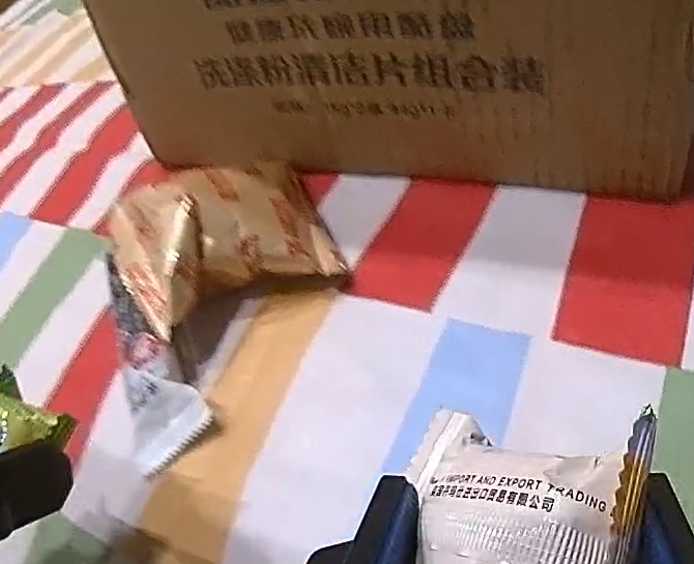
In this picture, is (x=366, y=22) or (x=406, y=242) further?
(x=406, y=242)

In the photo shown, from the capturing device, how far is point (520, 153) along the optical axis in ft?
0.702

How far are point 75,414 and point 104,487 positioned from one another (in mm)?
36

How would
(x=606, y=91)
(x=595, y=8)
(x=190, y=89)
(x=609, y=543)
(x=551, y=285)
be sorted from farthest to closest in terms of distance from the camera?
(x=190, y=89) > (x=551, y=285) > (x=606, y=91) > (x=595, y=8) > (x=609, y=543)

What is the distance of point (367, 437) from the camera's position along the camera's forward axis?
18.4 cm

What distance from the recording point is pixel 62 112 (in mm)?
392

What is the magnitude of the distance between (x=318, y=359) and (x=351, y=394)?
0.018 meters

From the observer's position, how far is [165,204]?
0.714 feet

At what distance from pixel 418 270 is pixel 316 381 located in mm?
52

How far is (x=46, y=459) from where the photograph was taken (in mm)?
141

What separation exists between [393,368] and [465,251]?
51 mm

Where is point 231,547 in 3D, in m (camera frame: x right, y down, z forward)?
(-0.037, 0.075, 0.173)

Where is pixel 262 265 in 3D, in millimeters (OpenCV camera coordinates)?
(-29, -6, 214)

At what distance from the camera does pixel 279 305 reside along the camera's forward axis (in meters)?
0.226

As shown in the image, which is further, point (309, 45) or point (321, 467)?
point (309, 45)

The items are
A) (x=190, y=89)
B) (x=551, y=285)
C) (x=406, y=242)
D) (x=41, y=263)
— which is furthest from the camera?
(x=41, y=263)

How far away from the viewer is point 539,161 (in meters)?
0.214

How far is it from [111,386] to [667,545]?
199 millimetres

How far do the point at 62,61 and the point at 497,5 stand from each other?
41.2 cm

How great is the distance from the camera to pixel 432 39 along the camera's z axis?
190 mm

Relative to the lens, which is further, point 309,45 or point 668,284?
point 309,45

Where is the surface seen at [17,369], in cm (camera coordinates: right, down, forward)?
(-14.5, 3.4, 24.8)

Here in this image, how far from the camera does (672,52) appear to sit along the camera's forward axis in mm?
158
